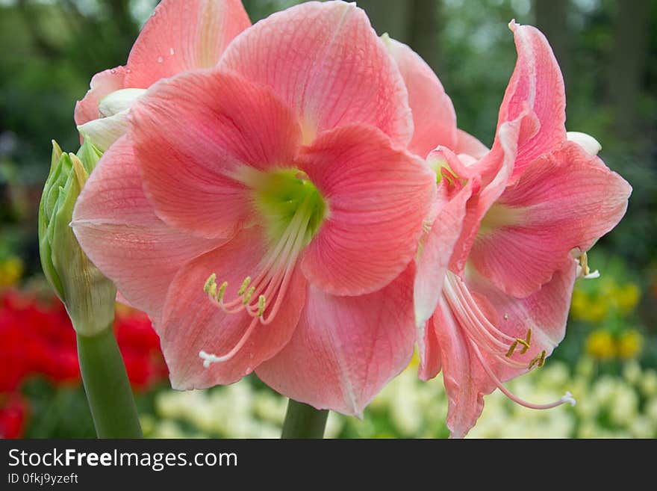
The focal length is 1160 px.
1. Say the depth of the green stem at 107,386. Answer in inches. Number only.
19.8
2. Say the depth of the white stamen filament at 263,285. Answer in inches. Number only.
20.0
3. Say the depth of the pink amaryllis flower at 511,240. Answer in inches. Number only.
20.4
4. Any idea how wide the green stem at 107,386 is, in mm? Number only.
19
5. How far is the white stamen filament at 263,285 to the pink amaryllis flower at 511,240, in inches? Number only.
4.4
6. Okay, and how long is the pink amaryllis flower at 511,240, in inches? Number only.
6.9
